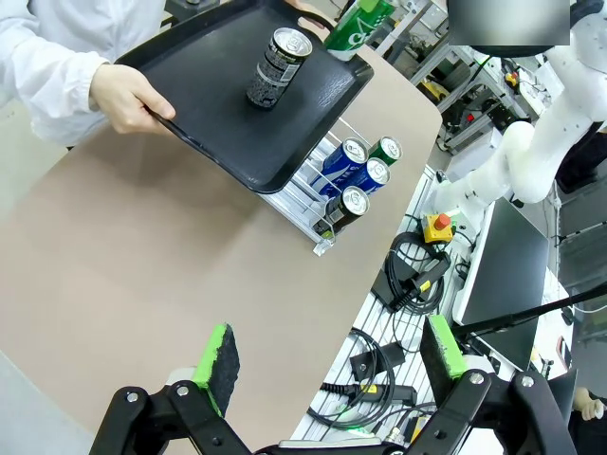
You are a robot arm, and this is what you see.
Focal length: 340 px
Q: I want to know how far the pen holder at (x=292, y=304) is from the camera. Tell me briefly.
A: There isn't a pen holder in this view.
Q: Where in the image do you see any table, and how far from the camera (in cm)?
A: (x=143, y=275), 48.7 centimetres
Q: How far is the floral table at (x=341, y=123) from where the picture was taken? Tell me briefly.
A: I can't see the floral table here.
Q: Find the distance between the surface at (x=116, y=70) and the camera. Answer in a sentence.
A: Measured from the camera, the surface at (x=116, y=70) is 35.9 centimetres away.
